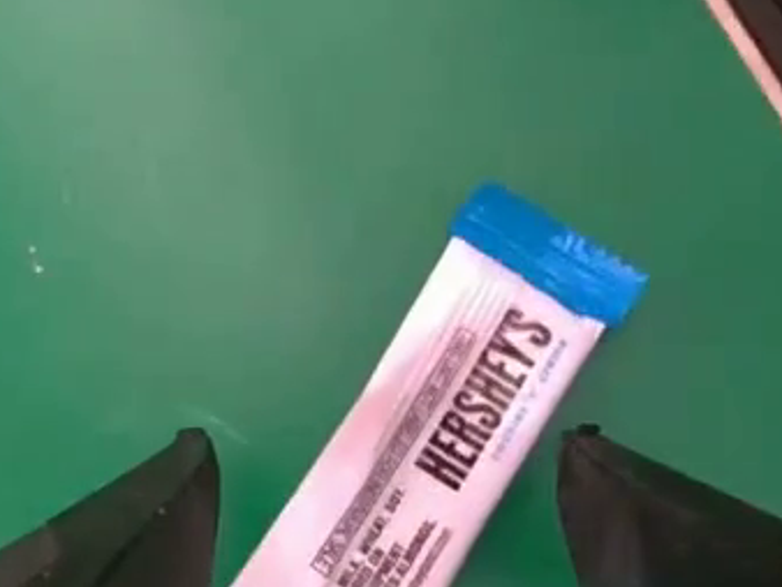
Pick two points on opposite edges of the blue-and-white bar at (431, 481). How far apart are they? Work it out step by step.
Real span ≈ 2.7 cm
Endpoints: (337, 426), (489, 516)
Span in pixels = √((489 - 337)² + (516 - 426)²) = 177 px
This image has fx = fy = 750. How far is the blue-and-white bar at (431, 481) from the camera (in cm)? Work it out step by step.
Depth = focal length · real span / span in pixels = 750 · 2.7 / 177 = 11.4 cm
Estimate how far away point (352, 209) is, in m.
0.137
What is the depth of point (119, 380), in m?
0.132
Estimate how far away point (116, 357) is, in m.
0.133
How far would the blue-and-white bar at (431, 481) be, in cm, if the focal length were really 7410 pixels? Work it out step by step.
Depth = focal length · real span / span in pixels = 7410 · 2.7 / 177 = 113.0 cm
